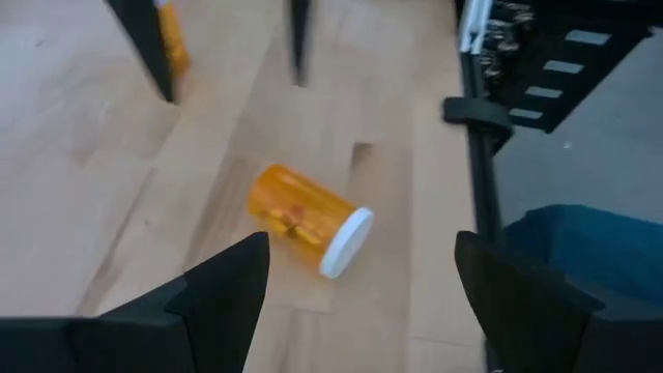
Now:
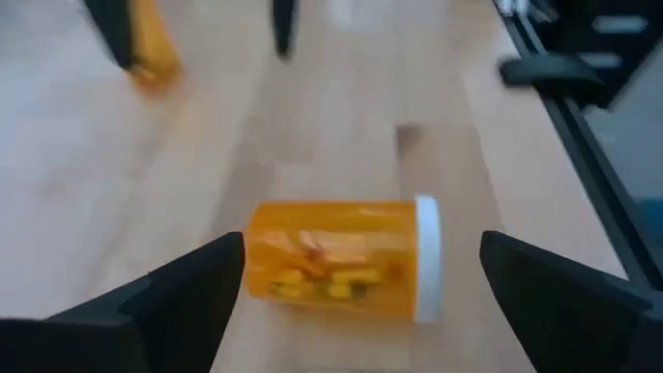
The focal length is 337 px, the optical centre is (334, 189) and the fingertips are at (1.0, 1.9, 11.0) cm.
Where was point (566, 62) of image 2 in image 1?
[493, 109]
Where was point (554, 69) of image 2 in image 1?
[482, 114]
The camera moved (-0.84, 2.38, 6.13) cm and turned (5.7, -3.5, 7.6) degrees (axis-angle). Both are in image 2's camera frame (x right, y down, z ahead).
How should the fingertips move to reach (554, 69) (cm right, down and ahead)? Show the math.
Same point in image 1: (482, 114)
Lens distortion: small
Corrected for the turn = (482, 114) rotated by (-5.7, 3.5, -7.6) degrees = (495, 127)
Disparity in x = 495 - 554 = -59 px
Pixels from centre = 495 - 334 = 161 px
Depth = (focal length · move right - pixels from centre · move ahead) / disparity = (337 · (-0.84) - 161 · 6.13) / (-59) = (-283.08 - 986.93) / (-59) = -1270.01 / (-59) = 21.5 cm
Right of the camera ≈ 14.3 cm
Down from the camera ≈ -7.7 cm
Offset = (right, down, depth) - fingertips = (14.3, -7.7, 21.5) - (1.0, 1.9, 11.0) = (13.3, -9.6, 10.5) cm
Between the fingers? no
